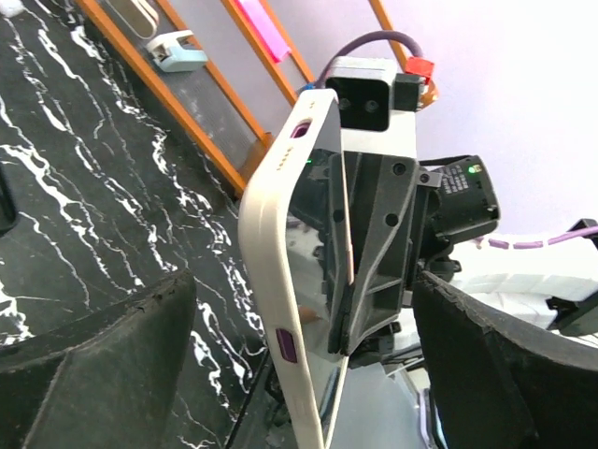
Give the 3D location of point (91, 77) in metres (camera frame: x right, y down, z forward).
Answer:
(-0.222, -0.157, 0.436)

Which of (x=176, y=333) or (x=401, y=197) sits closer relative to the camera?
(x=176, y=333)

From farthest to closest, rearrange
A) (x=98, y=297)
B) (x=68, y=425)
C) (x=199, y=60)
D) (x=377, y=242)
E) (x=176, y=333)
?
1. (x=199, y=60)
2. (x=98, y=297)
3. (x=377, y=242)
4. (x=176, y=333)
5. (x=68, y=425)

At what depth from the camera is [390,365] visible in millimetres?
867

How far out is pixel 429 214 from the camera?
0.32m

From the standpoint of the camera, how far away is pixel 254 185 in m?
0.10

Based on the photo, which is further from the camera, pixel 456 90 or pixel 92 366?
pixel 456 90

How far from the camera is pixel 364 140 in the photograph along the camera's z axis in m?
0.26

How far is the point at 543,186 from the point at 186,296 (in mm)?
725

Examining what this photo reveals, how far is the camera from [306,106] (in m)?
0.13

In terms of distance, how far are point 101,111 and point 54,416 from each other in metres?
0.43

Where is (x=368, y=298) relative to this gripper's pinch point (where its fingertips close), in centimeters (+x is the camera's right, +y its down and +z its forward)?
(3.7, 2.1, 7.0)

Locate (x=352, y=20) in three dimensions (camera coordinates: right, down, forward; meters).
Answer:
(0.085, -0.322, 0.636)

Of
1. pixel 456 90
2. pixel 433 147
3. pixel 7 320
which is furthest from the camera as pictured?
pixel 433 147

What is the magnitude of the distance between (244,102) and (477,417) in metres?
0.68

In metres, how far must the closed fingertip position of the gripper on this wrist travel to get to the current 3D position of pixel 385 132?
0.15

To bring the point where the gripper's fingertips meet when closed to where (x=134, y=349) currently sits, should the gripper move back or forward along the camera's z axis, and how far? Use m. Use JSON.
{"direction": "back", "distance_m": 0.052}

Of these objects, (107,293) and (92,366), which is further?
(107,293)

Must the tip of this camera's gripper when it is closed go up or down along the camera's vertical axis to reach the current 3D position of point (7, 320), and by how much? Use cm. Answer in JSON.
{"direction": "down", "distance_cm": 4.5}

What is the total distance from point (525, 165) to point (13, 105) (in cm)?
71.1

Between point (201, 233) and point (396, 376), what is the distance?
613mm

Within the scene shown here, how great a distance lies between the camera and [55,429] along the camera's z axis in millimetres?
68

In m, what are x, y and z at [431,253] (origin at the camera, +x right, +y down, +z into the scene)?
(0.116, 0.026, 0.350)

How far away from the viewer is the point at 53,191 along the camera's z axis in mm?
344

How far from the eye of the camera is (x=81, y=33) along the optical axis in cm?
45.3

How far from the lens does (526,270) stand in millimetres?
401

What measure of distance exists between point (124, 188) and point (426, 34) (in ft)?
1.64
